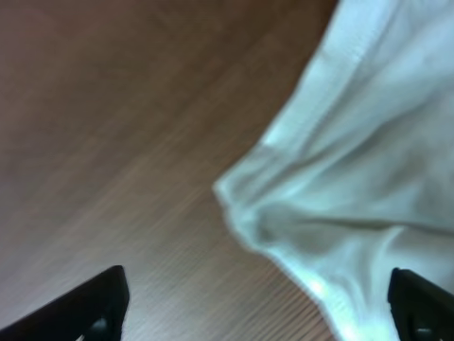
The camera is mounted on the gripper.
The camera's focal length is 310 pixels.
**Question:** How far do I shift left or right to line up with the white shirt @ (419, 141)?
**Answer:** Right: 6.5 centimeters.

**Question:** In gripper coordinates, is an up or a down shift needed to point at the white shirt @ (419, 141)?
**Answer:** Up.

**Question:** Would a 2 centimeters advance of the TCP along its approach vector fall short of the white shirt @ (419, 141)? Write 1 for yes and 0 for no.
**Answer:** 1

